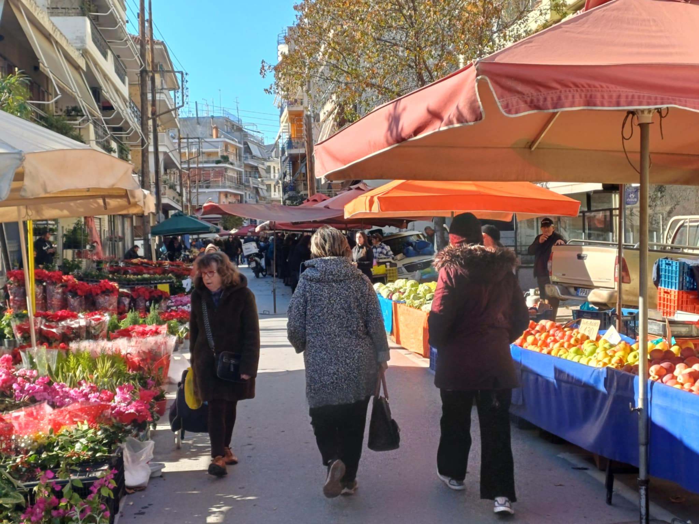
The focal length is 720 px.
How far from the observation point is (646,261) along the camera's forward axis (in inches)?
163

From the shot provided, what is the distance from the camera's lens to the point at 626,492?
16.0 feet

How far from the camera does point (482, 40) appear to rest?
16.7 meters

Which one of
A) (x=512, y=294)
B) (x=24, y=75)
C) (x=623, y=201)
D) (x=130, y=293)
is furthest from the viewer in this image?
(x=24, y=75)

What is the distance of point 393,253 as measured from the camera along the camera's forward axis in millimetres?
21562

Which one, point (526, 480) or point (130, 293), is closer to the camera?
point (526, 480)

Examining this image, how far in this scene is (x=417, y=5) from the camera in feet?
54.4

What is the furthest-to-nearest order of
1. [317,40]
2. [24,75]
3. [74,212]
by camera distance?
[24,75], [317,40], [74,212]

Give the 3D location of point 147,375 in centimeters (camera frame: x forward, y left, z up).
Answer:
(635, 177, -99)

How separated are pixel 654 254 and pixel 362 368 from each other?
914 centimetres

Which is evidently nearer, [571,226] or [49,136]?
[49,136]

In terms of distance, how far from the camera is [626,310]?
339 inches

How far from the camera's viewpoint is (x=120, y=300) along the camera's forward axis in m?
13.0

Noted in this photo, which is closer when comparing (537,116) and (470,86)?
(470,86)

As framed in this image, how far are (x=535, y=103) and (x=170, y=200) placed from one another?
53.3 m

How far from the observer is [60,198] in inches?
279

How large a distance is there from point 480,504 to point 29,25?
16.4 m

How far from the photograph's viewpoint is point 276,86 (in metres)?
18.8

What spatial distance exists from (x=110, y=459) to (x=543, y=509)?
2.70 metres

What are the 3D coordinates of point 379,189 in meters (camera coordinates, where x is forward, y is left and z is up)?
(10.38, -0.43, 1.04)

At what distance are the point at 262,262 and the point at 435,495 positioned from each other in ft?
121

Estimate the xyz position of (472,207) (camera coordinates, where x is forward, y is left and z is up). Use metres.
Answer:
(9.04, -1.54, 0.68)

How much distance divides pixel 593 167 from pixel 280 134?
7211cm
